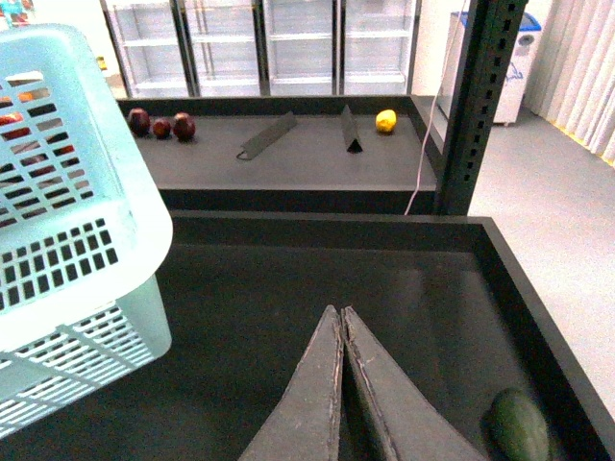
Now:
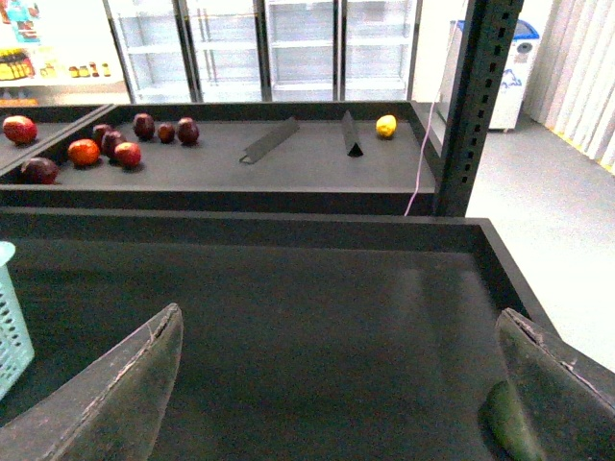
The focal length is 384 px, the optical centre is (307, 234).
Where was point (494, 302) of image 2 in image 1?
[497, 303]
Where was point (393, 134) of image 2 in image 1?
[393, 130]
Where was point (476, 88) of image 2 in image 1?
[479, 84]
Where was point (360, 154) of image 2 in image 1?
[360, 150]
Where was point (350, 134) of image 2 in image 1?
[349, 130]
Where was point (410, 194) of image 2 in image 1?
[411, 192]
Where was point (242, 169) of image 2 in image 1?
[240, 166]
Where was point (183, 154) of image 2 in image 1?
[179, 150]
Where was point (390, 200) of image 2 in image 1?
[391, 198]
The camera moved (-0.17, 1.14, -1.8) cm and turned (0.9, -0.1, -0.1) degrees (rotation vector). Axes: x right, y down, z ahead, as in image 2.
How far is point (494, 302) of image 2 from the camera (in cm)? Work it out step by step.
In image 1: (497, 303)
Lens distortion: small
Corrected for the turn = (497, 303) rotated by (-0.9, 0.1, 0.1) degrees = (498, 310)
Shift in y = 310 − 302 = 8 px, too small to triangulate
Depth ≈ 65.2 cm
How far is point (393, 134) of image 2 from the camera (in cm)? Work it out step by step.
In image 1: (393, 130)
Lens distortion: small
Corrected for the turn = (393, 130) rotated by (-0.9, 0.1, 0.1) degrees = (394, 137)
Shift in y = 137 − 134 = 3 px, too small to triangulate
Depth ≈ 130.5 cm
